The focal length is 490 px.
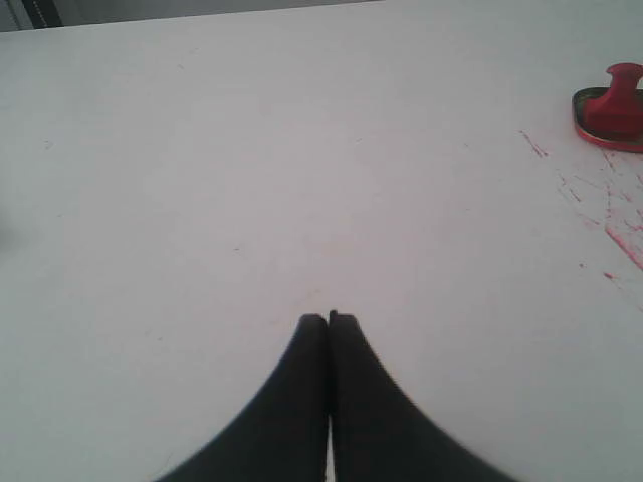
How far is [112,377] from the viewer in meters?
0.280

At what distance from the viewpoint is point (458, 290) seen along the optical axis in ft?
1.033

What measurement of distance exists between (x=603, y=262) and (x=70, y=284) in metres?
0.355

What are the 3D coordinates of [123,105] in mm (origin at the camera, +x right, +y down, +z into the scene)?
(-206, -118, 523)

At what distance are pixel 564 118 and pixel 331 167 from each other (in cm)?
22.3

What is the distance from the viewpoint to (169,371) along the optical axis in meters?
0.280

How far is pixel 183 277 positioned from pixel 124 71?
35.0 cm

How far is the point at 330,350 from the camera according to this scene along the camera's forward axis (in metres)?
0.097

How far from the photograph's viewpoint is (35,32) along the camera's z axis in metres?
0.689

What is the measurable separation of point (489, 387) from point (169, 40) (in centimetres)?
56.7

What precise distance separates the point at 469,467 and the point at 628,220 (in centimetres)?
35.9

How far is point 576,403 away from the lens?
0.832 ft

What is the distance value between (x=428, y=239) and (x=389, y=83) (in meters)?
0.239

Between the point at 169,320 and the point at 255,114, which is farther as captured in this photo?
the point at 255,114

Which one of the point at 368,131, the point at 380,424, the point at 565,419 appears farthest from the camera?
the point at 368,131

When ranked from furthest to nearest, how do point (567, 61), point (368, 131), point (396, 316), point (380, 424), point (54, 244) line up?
point (567, 61) → point (368, 131) → point (54, 244) → point (396, 316) → point (380, 424)

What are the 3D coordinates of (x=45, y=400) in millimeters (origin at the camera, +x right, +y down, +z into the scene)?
(-149, 99, 272)

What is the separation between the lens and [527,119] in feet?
1.509

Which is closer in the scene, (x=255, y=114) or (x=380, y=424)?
(x=380, y=424)

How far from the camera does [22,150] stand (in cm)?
46.9

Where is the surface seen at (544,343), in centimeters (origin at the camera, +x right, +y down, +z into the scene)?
(12.7, 7.1, 28.2)

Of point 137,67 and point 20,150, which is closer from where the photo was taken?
point 20,150

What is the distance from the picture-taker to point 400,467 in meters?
0.061
